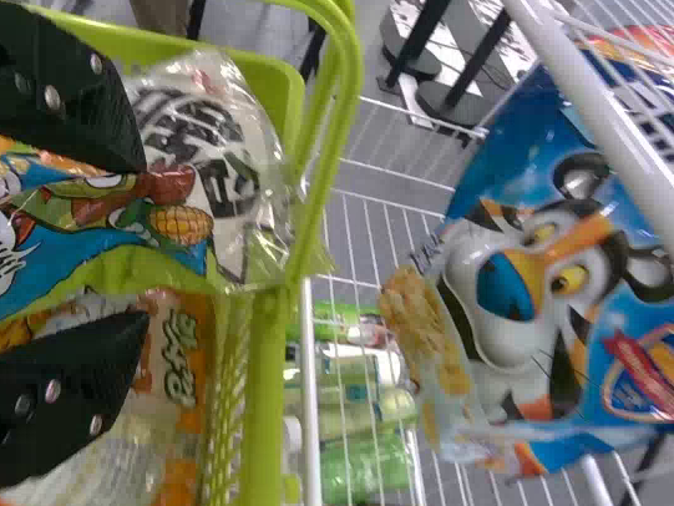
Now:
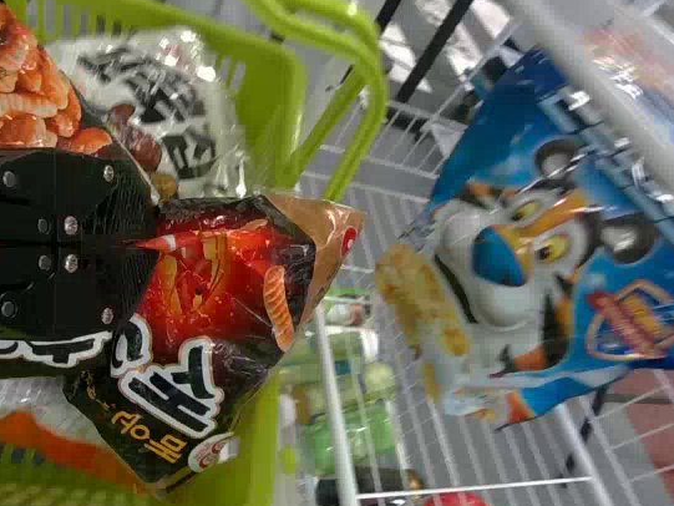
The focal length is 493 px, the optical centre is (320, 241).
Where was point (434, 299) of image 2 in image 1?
[434, 330]
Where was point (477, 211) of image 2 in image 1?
[488, 233]
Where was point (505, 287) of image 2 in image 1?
[510, 322]
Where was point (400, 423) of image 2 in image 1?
[419, 456]
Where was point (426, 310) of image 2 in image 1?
[426, 342]
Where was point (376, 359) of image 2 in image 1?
[396, 385]
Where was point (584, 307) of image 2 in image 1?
[602, 352]
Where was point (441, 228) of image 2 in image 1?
[448, 251]
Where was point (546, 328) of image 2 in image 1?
[554, 374]
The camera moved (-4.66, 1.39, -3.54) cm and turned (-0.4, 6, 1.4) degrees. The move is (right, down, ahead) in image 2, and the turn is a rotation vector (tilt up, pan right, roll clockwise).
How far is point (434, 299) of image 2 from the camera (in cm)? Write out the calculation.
Same point in image 1: (434, 330)
Lens distortion: small
Without the rotation = (434, 330) rotated by (0.4, -6, -1.4) degrees = (383, 323)
Disparity in x = 383 - 434 = -51 px
Pixels from centre = 383 - 320 = 63 px
Depth = (focal length * move right - pixels from centre * move ahead) / disparity = (493 * (-4.66) - 63 * (-3.54)) / (-51) = (-2297.38 - (-223.02)) / (-51) = -2074.36 / (-51) = 40.7 cm
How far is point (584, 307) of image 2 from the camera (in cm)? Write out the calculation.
Same point in image 1: (602, 352)
Lens distortion: small
Without the rotation = (602, 352) rotated by (0.4, -6, -1.4) degrees = (539, 337)
Disparity in x = 539 - 584 = -45 px
Pixels from centre = 539 - 320 = 219 px
Depth = (focal length * move right - pixels from centre * move ahead) / disparity = (493 * (-4.66) - 219 * (-3.54)) / (-45) = (-2297.38 - (-775.26)) / (-45) = -1522.12 / (-45) = 33.8 cm
